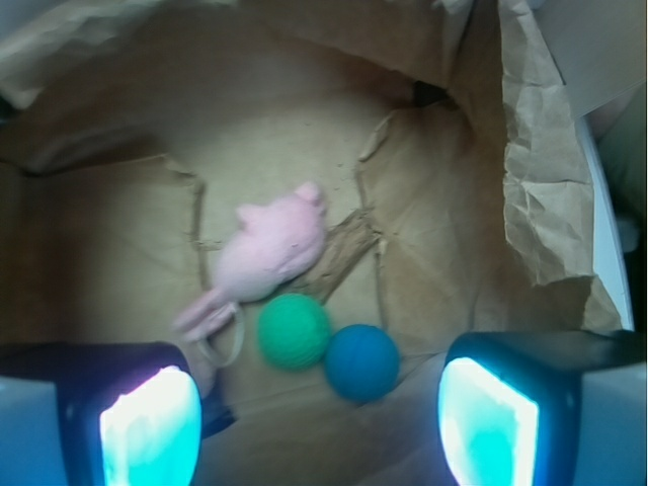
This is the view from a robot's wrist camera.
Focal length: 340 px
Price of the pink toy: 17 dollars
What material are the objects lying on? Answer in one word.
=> Paper
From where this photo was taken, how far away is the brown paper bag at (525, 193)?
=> 11.3 centimeters
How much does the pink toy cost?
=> 17 dollars
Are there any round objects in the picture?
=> Yes, there are.
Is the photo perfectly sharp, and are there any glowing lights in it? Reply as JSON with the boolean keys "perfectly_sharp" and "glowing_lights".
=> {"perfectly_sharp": false, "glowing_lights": true}
